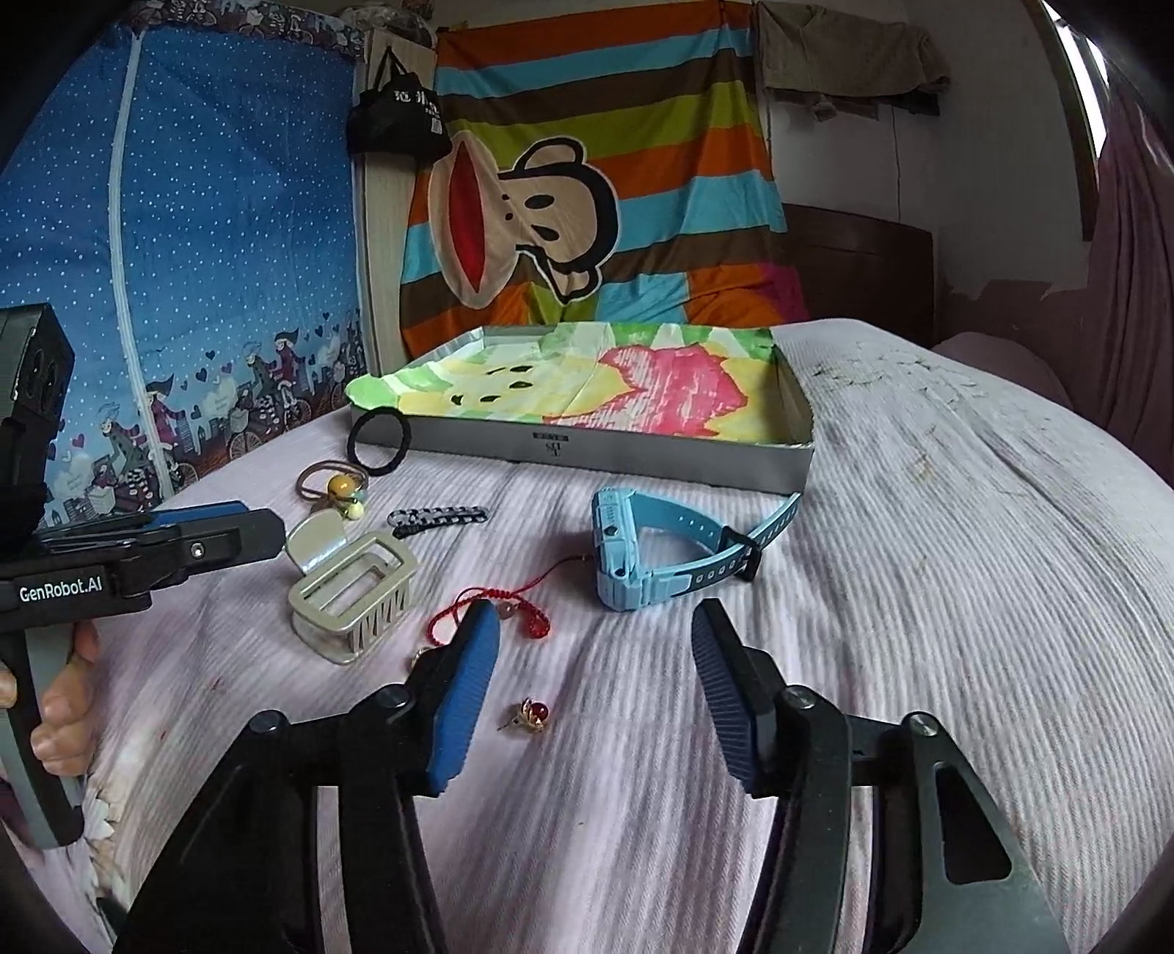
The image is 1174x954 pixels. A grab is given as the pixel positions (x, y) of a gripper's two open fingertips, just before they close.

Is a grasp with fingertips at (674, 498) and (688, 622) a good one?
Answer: Yes

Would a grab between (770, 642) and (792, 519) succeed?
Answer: No

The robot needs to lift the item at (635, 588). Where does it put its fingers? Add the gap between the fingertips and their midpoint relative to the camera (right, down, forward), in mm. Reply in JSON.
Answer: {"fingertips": [[673, 625], [704, 506]], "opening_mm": 80, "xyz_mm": [46, 29, 199]}

